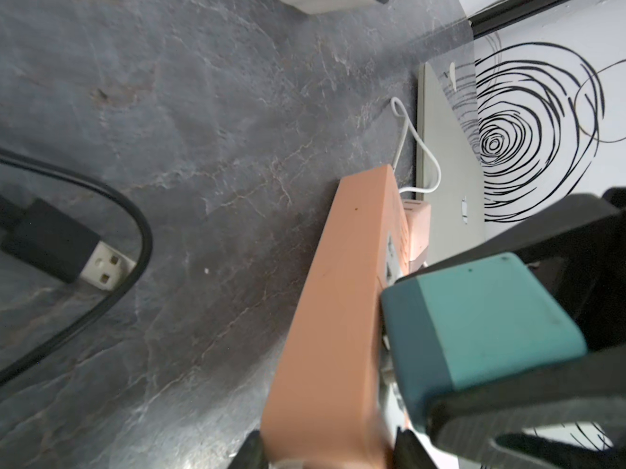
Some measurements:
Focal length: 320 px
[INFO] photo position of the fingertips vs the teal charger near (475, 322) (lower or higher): lower
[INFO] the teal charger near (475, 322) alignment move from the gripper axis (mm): right: 40, up: 35
